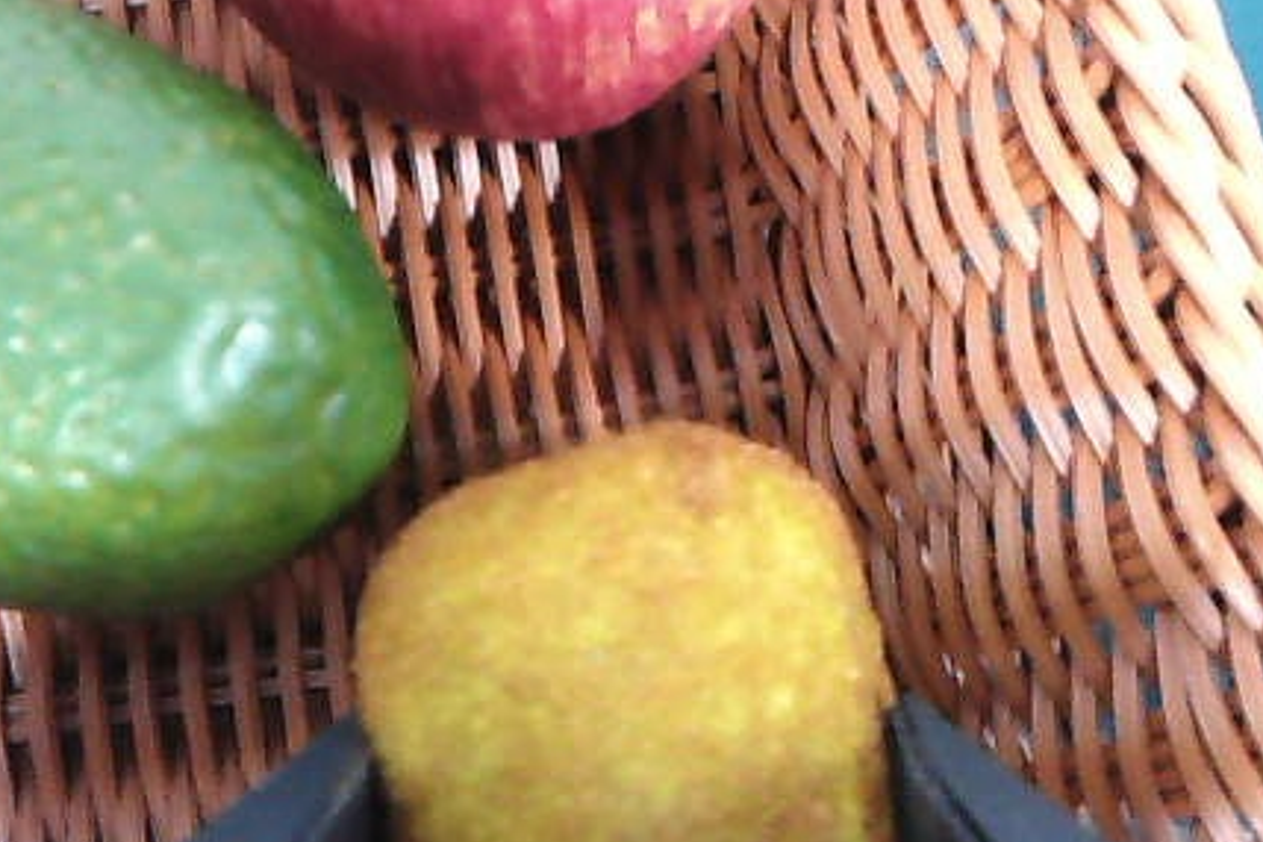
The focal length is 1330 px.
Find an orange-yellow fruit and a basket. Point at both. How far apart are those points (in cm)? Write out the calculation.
Orange-yellow fruit: at (625, 681), depth ~ 10.3 cm
Basket: at (952, 239), depth ~ 14.5 cm
Offset across the image ~ 5.3 cm
Depth offset = 14.5 - 10.3 = 4.2 cm
Total distance = sqrt(offset across the image**2 + depth offset**2) = sqrt(5.3**2 + 4.2**2) = 6.8 cm
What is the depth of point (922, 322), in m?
0.15
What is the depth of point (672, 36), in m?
0.13
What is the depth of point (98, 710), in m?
0.15
